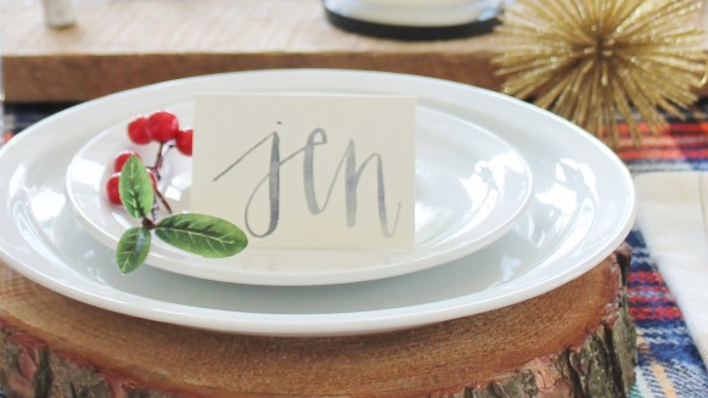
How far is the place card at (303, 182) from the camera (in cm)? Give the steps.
Edge pixels: (192, 172), (415, 172)
Physical size ≈ 9.6 cm
Size in pixels = 415 - 192 = 223 px
Focal length ≈ 1400 px
Depth = focal length · physical size / size in pixels = 1400 · 9.6 / 223 = 60.3 cm
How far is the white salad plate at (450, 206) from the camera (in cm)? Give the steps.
Edge pixels: (76, 212), (533, 180)
Physical size ≈ 19.8 cm
Size in pixels = √((533 - 76)² + (212 - 180)²) = 458 px
Depth = focal length · physical size / size in pixels = 1400 · 19.8 / 458 = 60.5 cm
